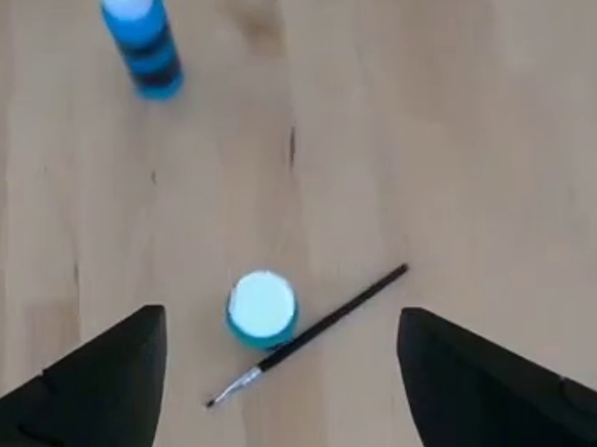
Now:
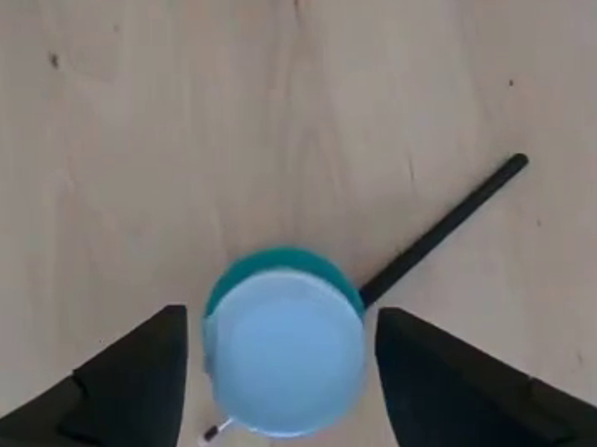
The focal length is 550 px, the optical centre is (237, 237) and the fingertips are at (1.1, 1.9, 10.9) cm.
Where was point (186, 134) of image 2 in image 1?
[218, 224]
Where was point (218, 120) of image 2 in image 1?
[237, 219]
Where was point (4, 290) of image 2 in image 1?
[100, 301]
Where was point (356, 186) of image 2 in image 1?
[312, 265]
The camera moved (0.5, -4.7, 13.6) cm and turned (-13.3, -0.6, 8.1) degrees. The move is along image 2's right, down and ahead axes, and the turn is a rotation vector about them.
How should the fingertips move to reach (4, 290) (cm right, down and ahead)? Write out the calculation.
In image 1: (100, 301)
Lens distortion: small
Without the rotation = (100, 301) rotated by (13.3, 0.6, -8.1) degrees = (108, 191)
Parallax in x = 108 - 4 = 104 px
Pixels from centre = 108 - 237 = -129 px
Depth = (focal length · move right - pixels from centre · move ahead) / parallax = (550 · 0.5 - (-129) · 13.6) / 104 = (275 - (-1754.4)) / 104 = 2029.4 / 104 = 19.5 cm
Right of the camera = (x - centre x) · depth / focal length = (4 - 237) · 19.5 / 550 = -8.3 cm
Down from the camera = (y - centre y) · depth / focal length = (290 - 237) · 19.5 / 550 = 1.9 cm
From the fingertips = (right, down, depth) - fingertips = (-8.3, 1.9, 19.5) - (1.1, 1.9, 10.9) = (-9.4, 0.0, 8.6) cm
Would the fingertips close on that exact spot? no
